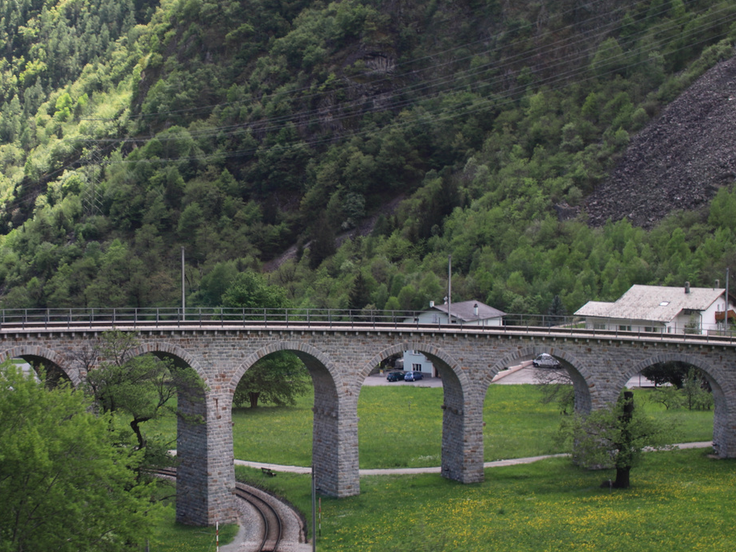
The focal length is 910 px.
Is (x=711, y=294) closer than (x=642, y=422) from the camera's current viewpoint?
No

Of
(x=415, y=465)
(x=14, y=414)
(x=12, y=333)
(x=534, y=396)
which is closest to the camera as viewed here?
(x=14, y=414)

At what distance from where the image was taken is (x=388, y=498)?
162 feet

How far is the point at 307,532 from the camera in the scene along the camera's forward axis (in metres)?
43.8

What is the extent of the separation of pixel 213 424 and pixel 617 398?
23757mm

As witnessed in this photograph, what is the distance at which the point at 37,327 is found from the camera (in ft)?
136

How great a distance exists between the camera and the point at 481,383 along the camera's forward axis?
53144mm

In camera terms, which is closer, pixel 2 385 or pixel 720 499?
pixel 2 385

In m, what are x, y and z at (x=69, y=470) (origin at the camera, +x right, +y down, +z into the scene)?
(-9.13, 5.98, 26.68)

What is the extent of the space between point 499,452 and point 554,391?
589 centimetres

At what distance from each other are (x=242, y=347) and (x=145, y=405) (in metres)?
7.32

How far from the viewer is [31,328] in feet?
134

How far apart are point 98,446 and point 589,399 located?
35.5 metres

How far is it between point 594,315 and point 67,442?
55.4 m

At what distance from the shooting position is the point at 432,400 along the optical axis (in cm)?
8013

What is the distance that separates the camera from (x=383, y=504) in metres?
47.9

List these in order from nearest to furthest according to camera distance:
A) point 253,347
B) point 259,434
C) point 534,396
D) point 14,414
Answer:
point 14,414 → point 253,347 → point 259,434 → point 534,396

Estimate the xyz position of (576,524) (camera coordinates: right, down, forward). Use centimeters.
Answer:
(914, 1119, 4267)

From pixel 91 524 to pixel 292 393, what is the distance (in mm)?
52376

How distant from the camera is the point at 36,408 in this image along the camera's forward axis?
89.3 ft

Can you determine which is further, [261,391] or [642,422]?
[261,391]

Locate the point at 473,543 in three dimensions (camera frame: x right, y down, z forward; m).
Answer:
(4.40, 11.56, 40.18)

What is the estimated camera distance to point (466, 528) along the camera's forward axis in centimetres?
4246
